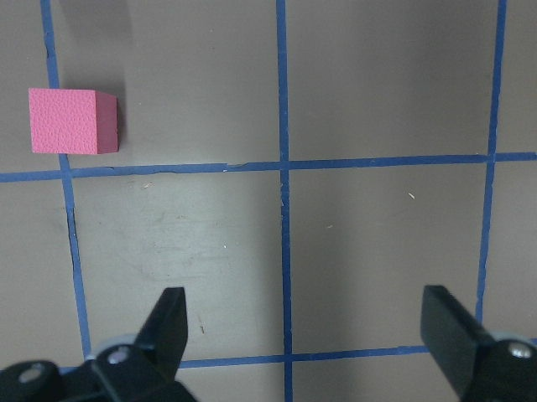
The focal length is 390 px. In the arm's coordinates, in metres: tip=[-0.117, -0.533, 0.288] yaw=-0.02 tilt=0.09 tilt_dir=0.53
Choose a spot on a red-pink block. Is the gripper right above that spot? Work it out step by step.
Red-pink block: pixel (71, 121)
Spot straight below the gripper: (271, 194)
Gap right in the image: about -0.187 m
Gap up in the image: about 0.081 m
Image right, in the arm's axes = (cos(yaw), sin(yaw)) = (cos(-0.02), sin(-0.02)) = (1.000, -0.020)
Image up, in the arm's axes = (-sin(yaw), cos(yaw)) = (0.020, 1.000)
Move = gap right * image right + gap up * image up = -0.187 * (1.000, -0.020) + 0.081 * (0.020, 1.000) = (-0.185, 0.085) m
Goal = tip + move = (-0.117, -0.533) + (-0.185, 0.085) = (-0.302, -0.448) m
Length of the move = sqrt((-0.185)^2 + 0.085^2) = 0.204 m
Lined up (within 0.02 m)? 0.204 >= 0.02, so no
